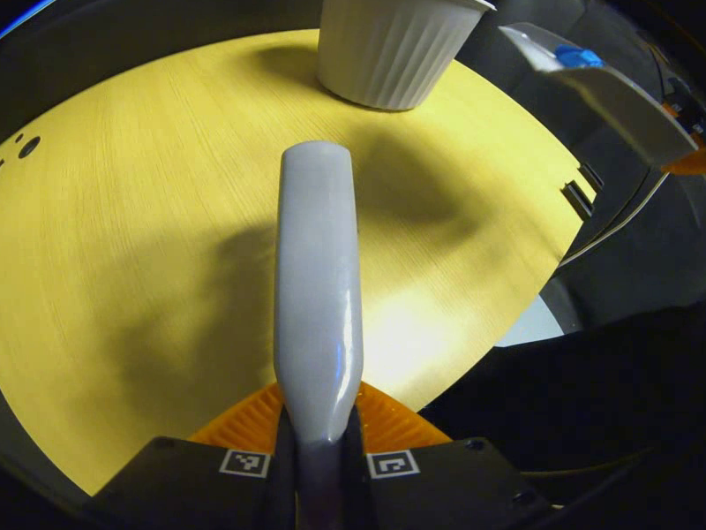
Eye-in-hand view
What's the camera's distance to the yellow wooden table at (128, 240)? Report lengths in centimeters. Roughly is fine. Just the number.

20

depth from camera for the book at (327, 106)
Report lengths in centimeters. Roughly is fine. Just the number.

No book visible

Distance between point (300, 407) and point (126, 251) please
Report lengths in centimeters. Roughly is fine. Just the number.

23

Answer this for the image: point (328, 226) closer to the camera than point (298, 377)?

No

